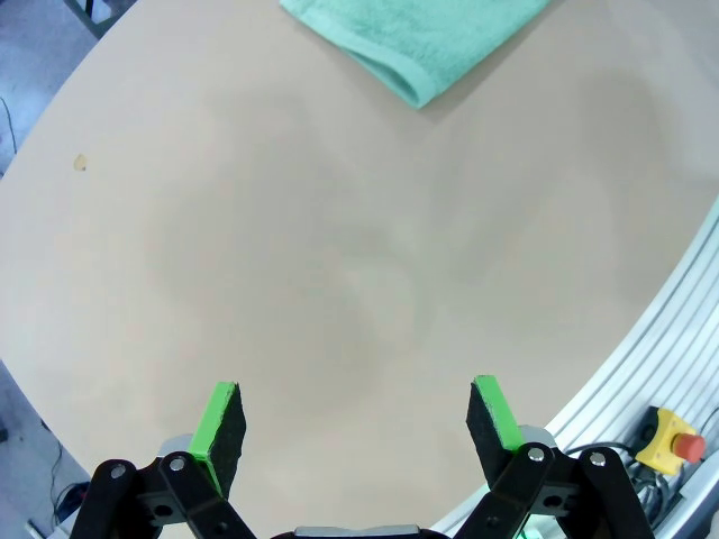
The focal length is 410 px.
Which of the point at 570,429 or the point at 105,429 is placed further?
the point at 570,429

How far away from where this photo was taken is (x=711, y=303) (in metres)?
0.447

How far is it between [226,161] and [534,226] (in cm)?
26.5

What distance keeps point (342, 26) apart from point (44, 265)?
0.374m

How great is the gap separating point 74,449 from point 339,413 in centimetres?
30.3

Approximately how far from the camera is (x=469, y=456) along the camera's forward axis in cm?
32.8

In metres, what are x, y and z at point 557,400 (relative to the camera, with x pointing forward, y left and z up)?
(0.324, -0.179, -0.111)

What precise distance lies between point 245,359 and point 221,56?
271 millimetres

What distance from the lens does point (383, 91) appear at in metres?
0.317

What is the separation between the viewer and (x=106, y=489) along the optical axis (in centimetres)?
7.8

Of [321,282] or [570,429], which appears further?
[570,429]

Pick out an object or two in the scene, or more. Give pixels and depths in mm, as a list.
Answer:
- towel (427, 34): 313 mm

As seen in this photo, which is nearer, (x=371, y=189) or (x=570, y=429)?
(x=371, y=189)

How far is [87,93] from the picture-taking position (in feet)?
1.060

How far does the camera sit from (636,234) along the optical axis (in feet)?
1.036

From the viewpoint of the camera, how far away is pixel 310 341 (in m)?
0.328

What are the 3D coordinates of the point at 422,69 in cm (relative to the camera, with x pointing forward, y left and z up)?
(31.5, -5.5, 17.7)

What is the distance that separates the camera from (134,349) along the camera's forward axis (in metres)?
0.333
